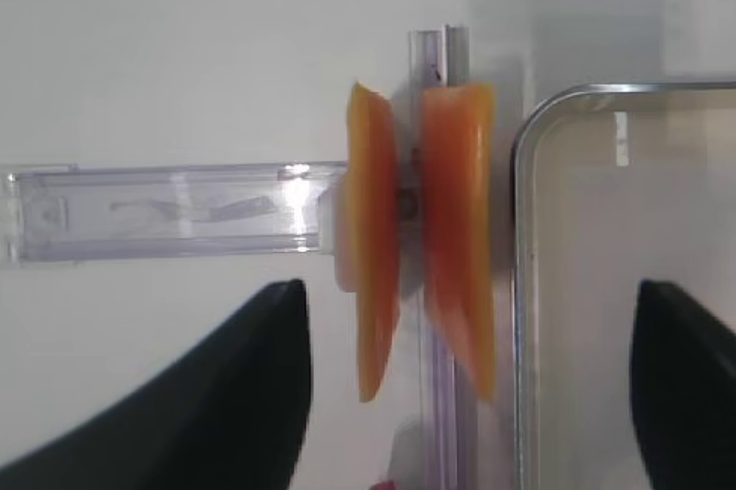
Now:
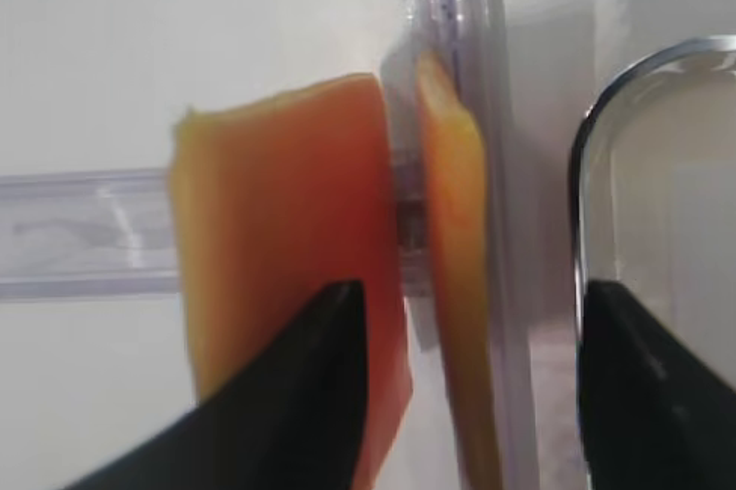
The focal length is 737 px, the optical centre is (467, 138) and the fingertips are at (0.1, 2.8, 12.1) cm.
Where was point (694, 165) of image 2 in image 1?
[585, 171]
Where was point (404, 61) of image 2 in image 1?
[404, 100]
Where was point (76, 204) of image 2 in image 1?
[160, 188]
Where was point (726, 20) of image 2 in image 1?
[602, 81]
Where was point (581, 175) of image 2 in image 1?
[516, 168]
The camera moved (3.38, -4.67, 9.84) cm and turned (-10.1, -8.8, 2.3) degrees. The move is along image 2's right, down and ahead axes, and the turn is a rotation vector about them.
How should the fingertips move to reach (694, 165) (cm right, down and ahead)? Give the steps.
Match in image 1: (585, 171)
Lens distortion: small
With the camera's turn undone = (585, 171) rotated by (10.1, 8.8, -2.3) degrees = (705, 32)
Parallax in y = 32 − 165 = -133 px
Pixels from centre = 32 − 138 = -106 px
Depth = (focal length × move down − pixels from centre × move ahead) / parallax = (737 × (-4.67) − (-106) × 9.84) / (-133) = (-3441.79 − (-1043.04)) / (-133) = -2398.75 / (-133) = 18.0 cm
Right of the camera = (x − centre x) × depth / focal length = (694 − 467) × 18.0 / 737 = 5.5 cm
Down from the camera = (y − centre y) × depth / focal length = (165 − 138) × 18.0 / 737 = 0.7 cm
From the fingertips = (right, down, depth) − fingertips = (5.5, 0.7, 18.0) − (0.1, 2.8, 12.1) = (5.4, -2.1, 5.9) cm
Would the fingertips close on that exact spot? no
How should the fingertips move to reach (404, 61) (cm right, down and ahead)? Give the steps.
Match in image 1: (404, 100)
Lens distortion: small
With the camera's turn undone = (404, 100) rotated by (10.1, 8.8, -2.3) degrees = (513, -33)
Parallax in x = 513 − 404 = 109 px
Pixels from centre = 513 − 467 = 46 px
Depth = (focal length × move right − pixels from centre × move ahead) / parallax = (737 × 3.38 − 46 × 9.84) / 109 = (2491.06 − 452.64) / 109 = 2038.42 / 109 = 18.7 cm
Right of the camera = (x − centre x) × depth / focal length = (404 − 467) × 18.7 / 737 = -1.6 cm
Down from the camera = (y − centre y) × depth / focal length = (61 − 138) × 18.7 / 737 = -2.0 cm
From the fingertips = (right, down, depth) − fingertips = (-1.6, -2.0, 18.7) − (0.1, 2.8, 12.1) = (-1.7, -4.8, 6.6) cm
Would the fingertips close on that exact spot? no
